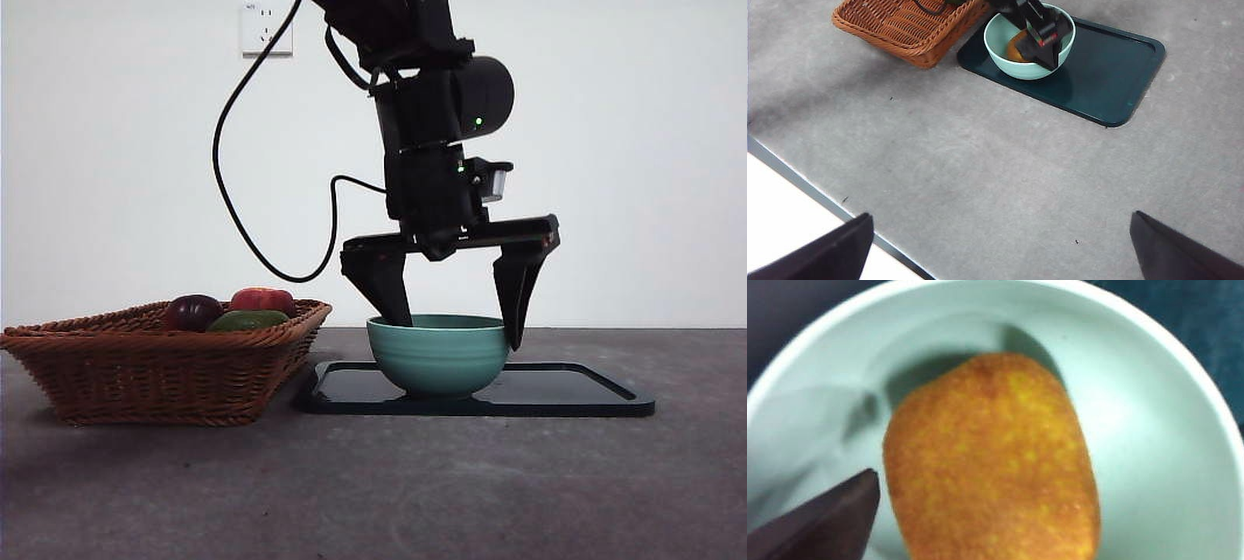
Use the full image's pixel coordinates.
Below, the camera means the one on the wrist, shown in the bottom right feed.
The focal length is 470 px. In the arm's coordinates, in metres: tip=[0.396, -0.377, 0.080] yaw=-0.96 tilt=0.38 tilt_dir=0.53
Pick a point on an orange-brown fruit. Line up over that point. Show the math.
Orange-brown fruit: at (992, 481)
Going straight down, the gripper lands at: (1060, 479)
Gap right in the image ≈ -0.017 m
Gap up in the image ≈ 0.000 m
Image right, in the arm's axes = (cos(yaw), sin(yaw)) = (cos(-0.96), sin(-0.96)) = (0.574, -0.819)
Image up, in the arm's axes = (-sin(yaw), cos(yaw)) = (0.819, 0.574)
Move = gap right × image right + gap up × image up = -0.017 × (0.574, -0.819) + 0.000 × (0.819, 0.574) = (-0.010, 0.014) m
New position = tip + move = (0.396, -0.377) + (-0.010, 0.014) = (0.386, -0.363) m
Distance to move = √((-0.010)² + 0.014²) = 0.017 m
Lined up already (within 0.02 m)? 0.017 < 0.02, so yes
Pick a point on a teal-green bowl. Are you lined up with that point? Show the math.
Teal-green bowl: at (1173, 418)
Going straight down, the gripper lands at: (1060, 479)
Gap right in the image ≈ 0.033 m
Gap up in the image ≈ 0.015 m
Image right, in the arm's axes = (cos(yaw), sin(yaw)) = (cos(-0.96), sin(-0.96)) = (0.574, -0.819)
Image up, in the arm's axes = (-sin(yaw), cos(yaw)) = (0.819, 0.574)
Move = gap right × image right + gap up × image up = 0.033 × (0.574, -0.819) + 0.015 × (0.819, 0.574) = (0.031, -0.018) m
New position = tip + move = (0.396, -0.377) + (0.031, -0.018) = (0.427, -0.395) m
Distance to move = √(0.031² + (-0.018)²) = 0.036 m
Lined up (within 0.02 m)? 0.036 ≥ 0.02, so no
